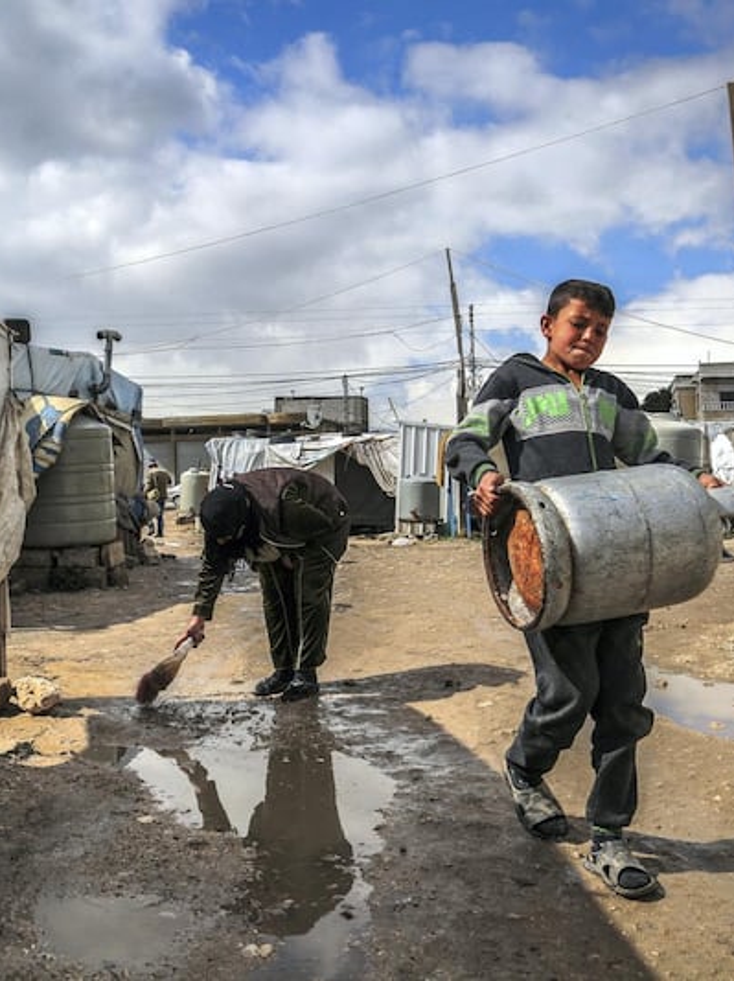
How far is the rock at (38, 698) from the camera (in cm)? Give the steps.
Opposite edges: (11, 699), (60, 699)
Real size ≈ 27.4 cm
Size in the image = 60 - 11 = 49 px
Focal length ≈ 900 px
Distance from the camera = focal length * real size / size in the image = 900 * 27.4 / 49 = 503.3 cm
